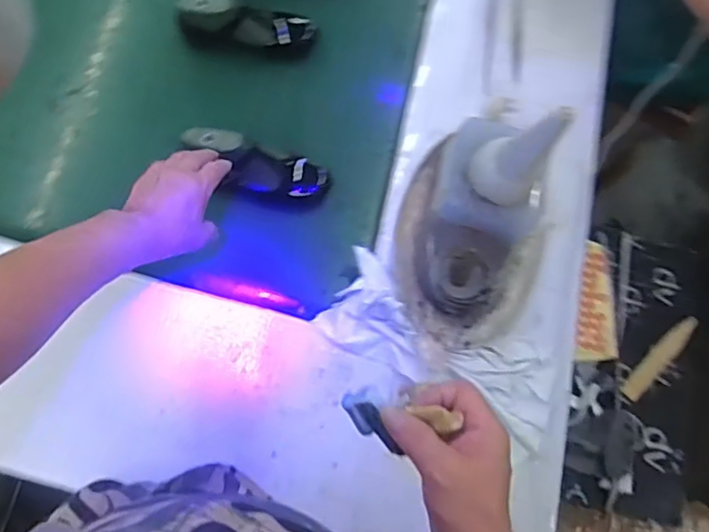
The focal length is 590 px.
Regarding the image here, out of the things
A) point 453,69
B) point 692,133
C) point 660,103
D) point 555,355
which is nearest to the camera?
point 555,355

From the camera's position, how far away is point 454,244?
0.73m

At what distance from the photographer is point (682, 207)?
70.07 inches

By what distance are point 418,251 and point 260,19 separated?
0.41 metres

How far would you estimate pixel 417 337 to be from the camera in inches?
28.48

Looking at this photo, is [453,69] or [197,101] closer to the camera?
[453,69]

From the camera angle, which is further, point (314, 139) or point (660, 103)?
point (660, 103)

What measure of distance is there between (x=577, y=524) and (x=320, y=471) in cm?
42.7

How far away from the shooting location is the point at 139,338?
27.51 inches

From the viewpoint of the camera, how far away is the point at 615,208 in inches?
70.52

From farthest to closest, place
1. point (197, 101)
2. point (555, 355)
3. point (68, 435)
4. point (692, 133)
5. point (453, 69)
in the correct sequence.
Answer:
point (692, 133) > point (197, 101) > point (453, 69) > point (555, 355) > point (68, 435)

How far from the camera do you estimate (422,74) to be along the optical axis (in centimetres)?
83.3

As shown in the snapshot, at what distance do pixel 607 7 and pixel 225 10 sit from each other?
55.6 cm

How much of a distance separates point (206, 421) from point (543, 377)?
39.6cm

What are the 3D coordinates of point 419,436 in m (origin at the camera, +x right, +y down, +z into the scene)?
(0.046, 0.123, 0.454)

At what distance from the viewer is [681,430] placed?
166.0 cm

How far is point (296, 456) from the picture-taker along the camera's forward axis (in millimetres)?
690

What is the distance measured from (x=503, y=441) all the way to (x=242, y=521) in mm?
199

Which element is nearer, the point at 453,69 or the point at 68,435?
the point at 68,435

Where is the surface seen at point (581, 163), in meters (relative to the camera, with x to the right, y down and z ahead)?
(0.292, -0.137, 0.804)

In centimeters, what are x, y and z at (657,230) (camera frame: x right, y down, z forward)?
(84.3, -10.5, 177.3)

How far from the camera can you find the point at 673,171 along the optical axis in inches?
68.99

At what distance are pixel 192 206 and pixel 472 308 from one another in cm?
35.1
